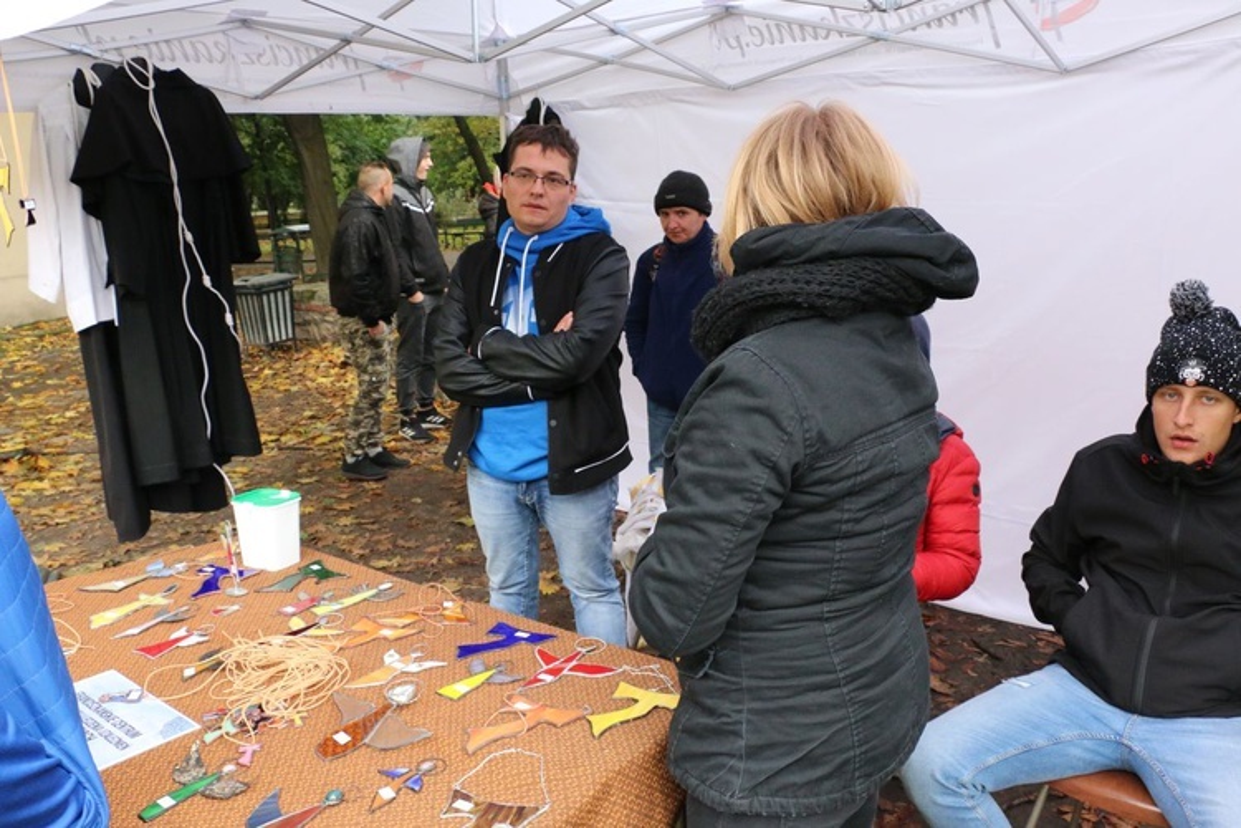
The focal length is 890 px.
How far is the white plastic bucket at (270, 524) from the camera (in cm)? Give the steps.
Opposite edges: (266, 487), (266, 571)
True size: about 21.0 cm
Size in the image = 571 - 487 = 84 px
Distance = focal length * true size / size in the image = 890 * 21.0 / 84 = 222.5 cm
